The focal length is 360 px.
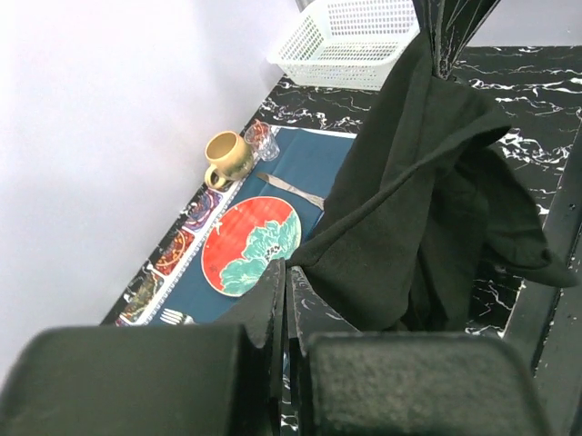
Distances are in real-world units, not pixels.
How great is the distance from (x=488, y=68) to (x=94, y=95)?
30.58 inches

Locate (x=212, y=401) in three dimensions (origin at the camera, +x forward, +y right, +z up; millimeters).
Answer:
(33, -7, -17)

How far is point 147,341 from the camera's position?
0.112 ft

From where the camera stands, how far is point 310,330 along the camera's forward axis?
0.08 meters

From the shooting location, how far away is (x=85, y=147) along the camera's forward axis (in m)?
0.66

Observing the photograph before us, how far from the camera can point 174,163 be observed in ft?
2.68

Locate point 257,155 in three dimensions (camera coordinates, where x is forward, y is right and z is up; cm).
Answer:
(86.3, -8.4, 16.0)

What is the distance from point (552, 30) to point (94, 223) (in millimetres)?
1011

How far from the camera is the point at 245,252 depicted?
2.311 ft

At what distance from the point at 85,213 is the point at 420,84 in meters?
0.67

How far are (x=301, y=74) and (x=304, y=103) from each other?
7.0 centimetres

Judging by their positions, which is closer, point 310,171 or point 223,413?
point 223,413

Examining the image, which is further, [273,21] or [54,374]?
[273,21]

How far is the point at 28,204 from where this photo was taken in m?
0.61

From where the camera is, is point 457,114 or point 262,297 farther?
point 457,114

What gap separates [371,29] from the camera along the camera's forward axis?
91.3cm

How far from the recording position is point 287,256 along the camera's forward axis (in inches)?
25.86

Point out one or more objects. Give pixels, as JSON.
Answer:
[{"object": "clothing", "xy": [428, 182]}]
